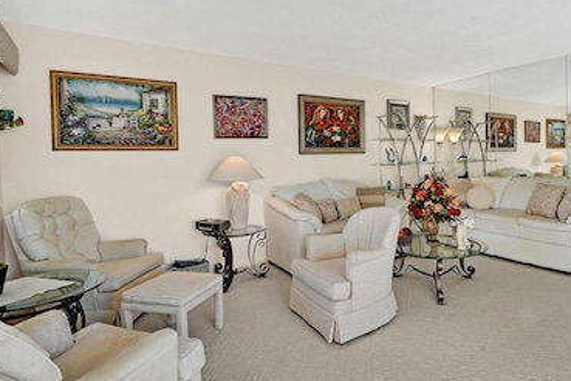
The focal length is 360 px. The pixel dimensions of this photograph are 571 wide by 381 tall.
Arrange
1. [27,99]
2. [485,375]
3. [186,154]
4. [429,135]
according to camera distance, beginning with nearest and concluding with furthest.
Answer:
[485,375], [27,99], [186,154], [429,135]

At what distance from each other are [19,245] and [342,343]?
2520 mm

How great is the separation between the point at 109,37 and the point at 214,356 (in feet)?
10.0

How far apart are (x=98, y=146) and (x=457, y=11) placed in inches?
138

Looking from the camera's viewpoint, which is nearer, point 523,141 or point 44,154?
point 44,154

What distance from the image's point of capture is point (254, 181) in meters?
4.64

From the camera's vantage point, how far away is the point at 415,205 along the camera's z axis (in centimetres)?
342

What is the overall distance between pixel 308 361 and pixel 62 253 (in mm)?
2154

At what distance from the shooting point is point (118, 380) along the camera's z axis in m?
1.53

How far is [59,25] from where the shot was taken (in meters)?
3.50

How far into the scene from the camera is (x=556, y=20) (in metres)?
2.76

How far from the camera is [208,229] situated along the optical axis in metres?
3.97

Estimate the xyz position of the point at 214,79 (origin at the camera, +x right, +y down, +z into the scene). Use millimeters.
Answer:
(-749, -1287, 4267)

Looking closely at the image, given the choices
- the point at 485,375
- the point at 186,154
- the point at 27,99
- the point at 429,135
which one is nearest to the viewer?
the point at 485,375

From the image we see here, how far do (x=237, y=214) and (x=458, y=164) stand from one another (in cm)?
374

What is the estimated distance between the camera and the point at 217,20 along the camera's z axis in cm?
318

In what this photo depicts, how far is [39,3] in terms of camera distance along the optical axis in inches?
119

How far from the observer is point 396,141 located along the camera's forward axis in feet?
18.5

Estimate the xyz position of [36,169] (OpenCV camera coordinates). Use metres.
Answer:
(-2.10, -0.22, 3.65)

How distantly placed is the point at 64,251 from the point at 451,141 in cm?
522

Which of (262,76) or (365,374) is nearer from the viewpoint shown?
(365,374)

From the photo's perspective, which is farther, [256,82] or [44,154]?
[256,82]

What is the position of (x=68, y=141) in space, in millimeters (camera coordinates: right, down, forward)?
(-1907, -481, 3737)
